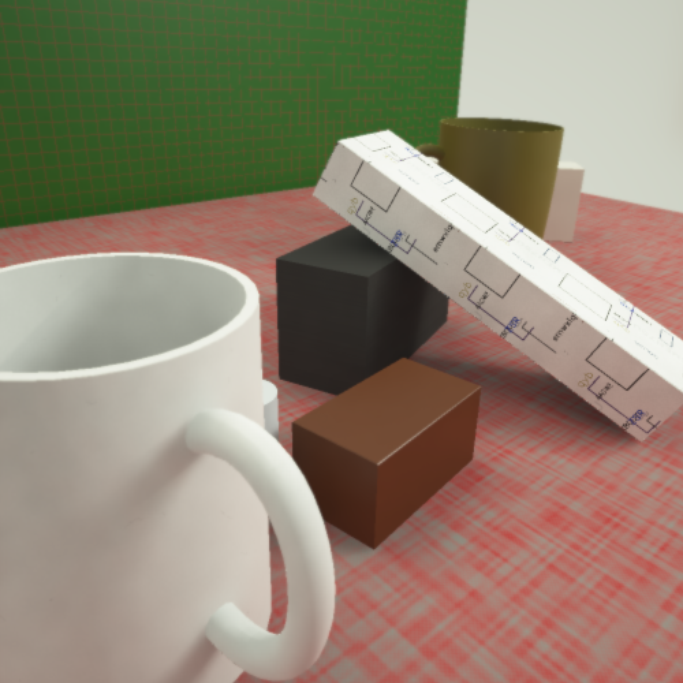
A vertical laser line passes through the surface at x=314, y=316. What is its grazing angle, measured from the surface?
About 0°

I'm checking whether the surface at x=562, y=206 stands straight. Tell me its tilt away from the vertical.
About 0°

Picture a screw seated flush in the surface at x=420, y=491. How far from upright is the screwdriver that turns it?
About 90°

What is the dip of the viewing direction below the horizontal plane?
About 25°

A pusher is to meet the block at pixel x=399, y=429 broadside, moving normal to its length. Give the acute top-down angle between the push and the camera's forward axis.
About 49°

